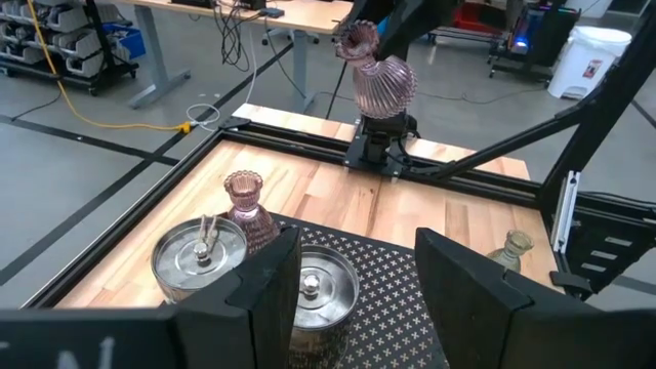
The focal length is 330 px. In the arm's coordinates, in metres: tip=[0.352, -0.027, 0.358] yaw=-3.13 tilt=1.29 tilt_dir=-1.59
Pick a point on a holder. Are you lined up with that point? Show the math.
Holder: pixel (381, 77)
Spot straight below the gripper: below the image
Gap right in the image ≈ 0.036 m
Gap up in the image ≈ 0.220 m
Image right, in the arm's axes = (cos(yaw), sin(yaw)) = (cos(-3.13), sin(-3.13)) = (-1.000, -0.012)
Image up, in the arm's axes = (-sin(yaw), cos(yaw)) = (0.012, -1.000)
Move = gap right * image right + gap up * image up = 0.036 * (-1.000, -0.012) + 0.220 * (0.012, -1.000) = (-0.033, -0.220) m
Target = tip + move = (0.352, -0.027) + (-0.033, -0.220) = (0.319, -0.247) m
Distance to move = sqrt((-0.033)^2 + (-0.220)^2) = 0.222 m
Lined up (within 0.02 m)? 0.222 >= 0.02, so no
